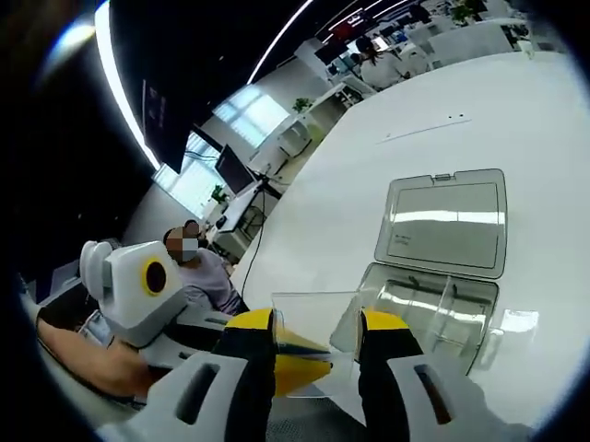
**Question:** Find the distance between the spot at pixel x=244, y=72 and the camera. Measure in m. Answer in JSON.
**Answer:** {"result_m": 3.44}

**Question:** Find the distance between the spot at pixel x=257, y=63 and the camera. Measure in m. Answer in JSON.
**Answer:** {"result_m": 3.35}

**Question:** Find the distance between the spot at pixel x=354, y=135 and the camera. Measure in m. Answer in JSON.
**Answer:** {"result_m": 0.71}

**Question:** Find the distance between the spot at pixel x=196, y=186 and the camera. Measure in m. Answer in JSON.
**Answer:** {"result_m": 3.54}

**Question:** Find the distance between the spot at pixel x=171, y=189 and the camera. Measure in m. Answer in JSON.
**Answer:** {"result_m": 3.29}

**Question:** Find the distance between the spot at pixel x=449, y=142 and the camera. Measure in m. Answer in JSON.
**Answer:** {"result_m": 0.30}

**Question:** Is the spot at pixel x=300, y=90 nearer than 6 m to the camera or not? Answer in JSON.
**Answer:** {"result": true}

**Question:** If you measured straight from the spot at pixel x=196, y=186 to the spot at pixel x=300, y=90 with a ruler, what would you get (m)? Answer in JSON.
**Answer:** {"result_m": 3.67}

